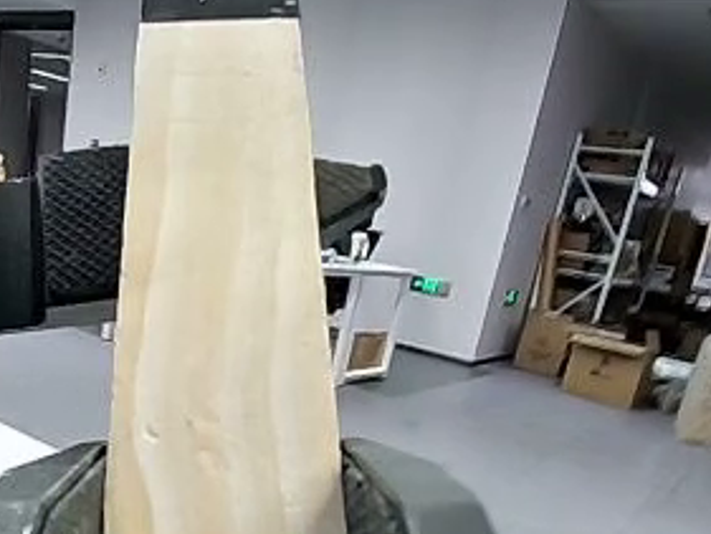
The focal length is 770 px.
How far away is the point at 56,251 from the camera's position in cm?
13.7

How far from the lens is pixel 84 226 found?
14.0cm

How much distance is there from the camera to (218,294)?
109 mm

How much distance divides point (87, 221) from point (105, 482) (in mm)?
64

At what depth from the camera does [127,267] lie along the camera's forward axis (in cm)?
11.0

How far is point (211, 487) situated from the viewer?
0.09m

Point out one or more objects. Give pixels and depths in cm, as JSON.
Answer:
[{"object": "leg", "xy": [213, 398], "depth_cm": 9.8}]

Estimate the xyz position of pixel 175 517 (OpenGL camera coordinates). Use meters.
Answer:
(-0.021, -0.030, -0.087)

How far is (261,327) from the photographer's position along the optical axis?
0.347 ft

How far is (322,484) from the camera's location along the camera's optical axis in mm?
92

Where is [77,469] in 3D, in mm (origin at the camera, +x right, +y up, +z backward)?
(-32, -23, -83)

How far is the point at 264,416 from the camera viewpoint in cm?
9.7
